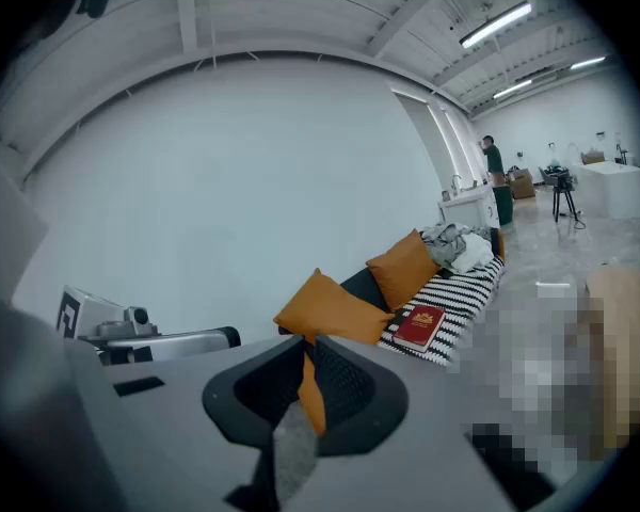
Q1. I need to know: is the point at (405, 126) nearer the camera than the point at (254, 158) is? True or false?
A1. False

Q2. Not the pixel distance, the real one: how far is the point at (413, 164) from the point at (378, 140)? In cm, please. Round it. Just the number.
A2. 49

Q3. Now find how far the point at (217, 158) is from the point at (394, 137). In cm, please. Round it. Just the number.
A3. 161

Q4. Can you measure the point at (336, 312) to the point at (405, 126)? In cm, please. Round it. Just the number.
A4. 212

